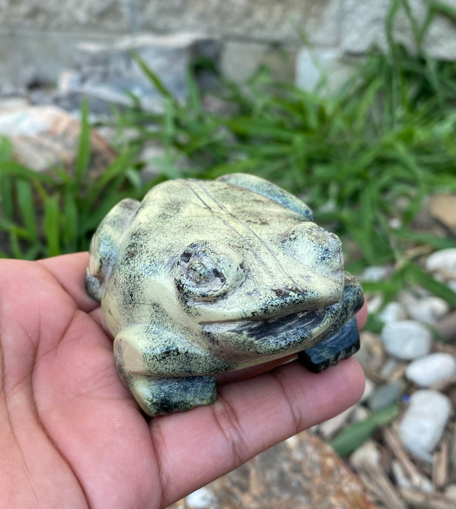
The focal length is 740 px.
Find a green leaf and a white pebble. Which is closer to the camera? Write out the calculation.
Green leaf: pixel (83, 144), depth ≈ 69.1 cm
White pebble: pixel (424, 422), depth ≈ 54.4 cm
Comparison: 54.4 < 69.1
Closer: white pebble
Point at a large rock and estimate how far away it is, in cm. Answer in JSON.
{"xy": [126, 73], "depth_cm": 94.9}
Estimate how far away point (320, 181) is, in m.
0.723
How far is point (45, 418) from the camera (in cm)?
42.9
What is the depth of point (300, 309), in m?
0.400
